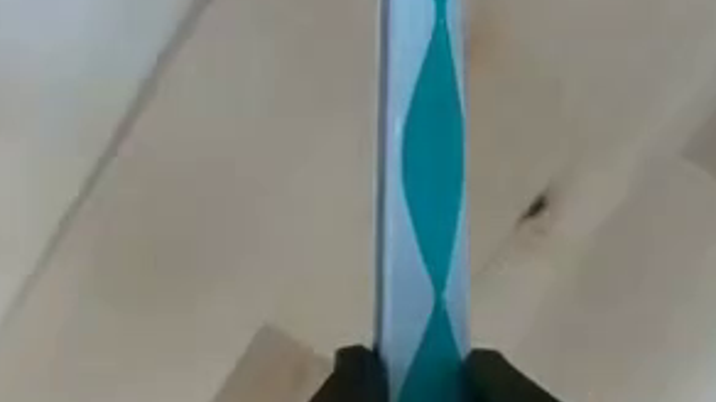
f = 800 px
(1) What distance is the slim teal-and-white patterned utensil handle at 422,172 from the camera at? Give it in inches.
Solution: 4.3
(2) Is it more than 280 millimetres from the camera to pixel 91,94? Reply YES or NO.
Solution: NO.
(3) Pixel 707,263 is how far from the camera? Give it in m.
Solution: 0.157
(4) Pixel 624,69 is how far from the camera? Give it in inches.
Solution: 5.8
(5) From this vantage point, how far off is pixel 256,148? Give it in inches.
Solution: 5.8
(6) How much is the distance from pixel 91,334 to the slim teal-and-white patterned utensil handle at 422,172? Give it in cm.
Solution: 8.1
